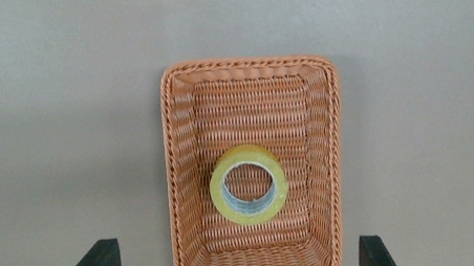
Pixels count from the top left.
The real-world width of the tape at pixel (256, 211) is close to 11.1 centimetres.
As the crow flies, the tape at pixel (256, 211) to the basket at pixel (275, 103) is 16.2 centimetres.
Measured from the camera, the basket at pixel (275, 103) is 61.2 centimetres away.
